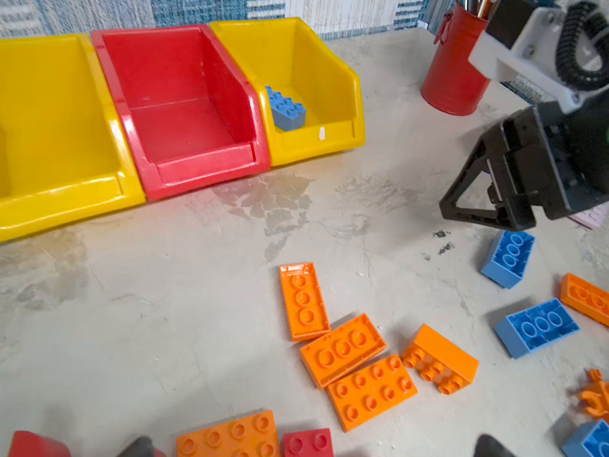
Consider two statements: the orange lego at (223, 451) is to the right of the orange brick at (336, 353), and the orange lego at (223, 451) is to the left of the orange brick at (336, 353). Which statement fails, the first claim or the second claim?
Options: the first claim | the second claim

the first claim

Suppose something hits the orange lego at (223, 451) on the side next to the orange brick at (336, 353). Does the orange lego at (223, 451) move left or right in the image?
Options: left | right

left

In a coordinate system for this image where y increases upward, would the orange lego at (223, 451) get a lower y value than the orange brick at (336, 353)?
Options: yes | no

yes

